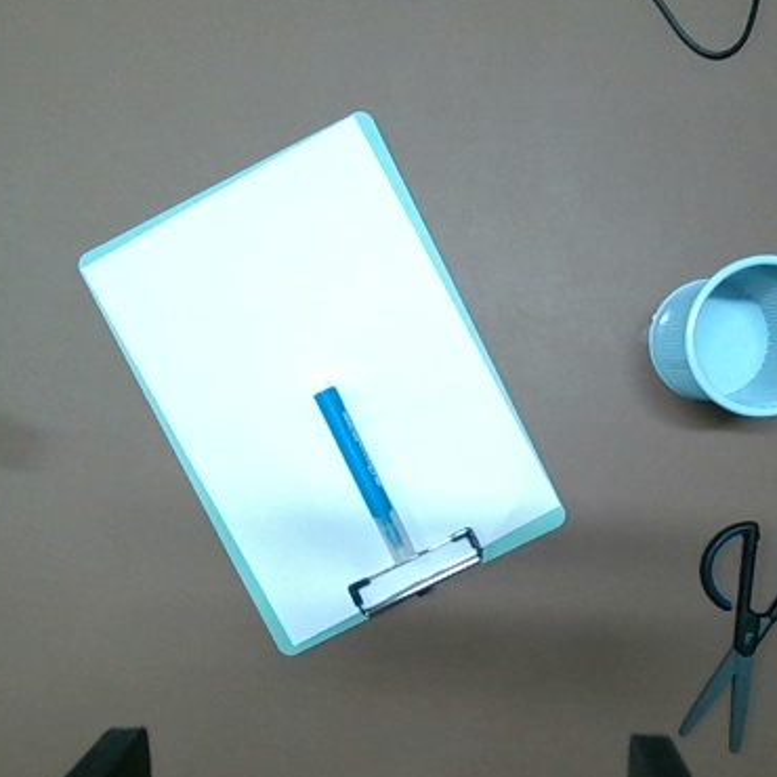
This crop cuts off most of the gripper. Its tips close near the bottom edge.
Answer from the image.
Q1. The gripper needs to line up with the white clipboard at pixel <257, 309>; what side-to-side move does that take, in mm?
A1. Left: 116 millimeters.

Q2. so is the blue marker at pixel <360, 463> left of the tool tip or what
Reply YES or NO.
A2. YES.

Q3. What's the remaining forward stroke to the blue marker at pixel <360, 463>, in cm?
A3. 38 centimeters.

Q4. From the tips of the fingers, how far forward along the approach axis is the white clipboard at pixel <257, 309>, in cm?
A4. 40 centimeters.

